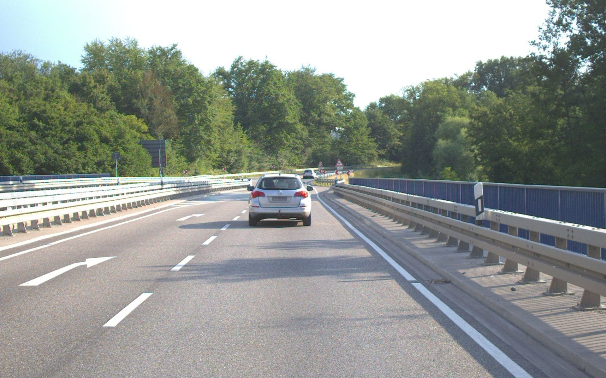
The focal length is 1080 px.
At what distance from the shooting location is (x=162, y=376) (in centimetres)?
792

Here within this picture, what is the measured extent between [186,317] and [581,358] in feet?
13.8

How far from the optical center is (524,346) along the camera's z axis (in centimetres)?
944

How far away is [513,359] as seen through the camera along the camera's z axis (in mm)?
8685

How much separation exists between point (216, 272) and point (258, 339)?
5881 millimetres

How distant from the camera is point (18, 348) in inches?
359

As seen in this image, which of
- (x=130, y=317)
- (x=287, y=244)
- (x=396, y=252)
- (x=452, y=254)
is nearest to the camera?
(x=130, y=317)

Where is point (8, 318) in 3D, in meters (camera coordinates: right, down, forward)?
(-2.92, 1.33, 10.82)

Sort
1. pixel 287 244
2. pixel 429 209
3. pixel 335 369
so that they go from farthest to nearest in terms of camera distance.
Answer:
pixel 429 209 → pixel 287 244 → pixel 335 369

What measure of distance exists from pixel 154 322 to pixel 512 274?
5678mm

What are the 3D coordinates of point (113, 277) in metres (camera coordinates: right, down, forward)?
(-2.59, 1.26, 14.91)

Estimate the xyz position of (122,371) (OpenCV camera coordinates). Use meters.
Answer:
(-1.36, 1.41, 8.22)

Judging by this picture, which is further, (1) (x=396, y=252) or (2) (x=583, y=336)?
(1) (x=396, y=252)

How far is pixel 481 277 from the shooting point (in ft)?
46.6

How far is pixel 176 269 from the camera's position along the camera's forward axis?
16009 mm

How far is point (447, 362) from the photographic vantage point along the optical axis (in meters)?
8.65

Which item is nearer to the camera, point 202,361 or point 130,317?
point 202,361

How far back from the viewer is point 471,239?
742 inches

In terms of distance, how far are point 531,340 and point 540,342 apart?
18 centimetres

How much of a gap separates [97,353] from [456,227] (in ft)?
35.2

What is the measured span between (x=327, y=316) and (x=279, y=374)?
10.1 feet

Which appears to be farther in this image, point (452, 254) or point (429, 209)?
point (429, 209)

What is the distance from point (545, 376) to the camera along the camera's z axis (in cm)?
794
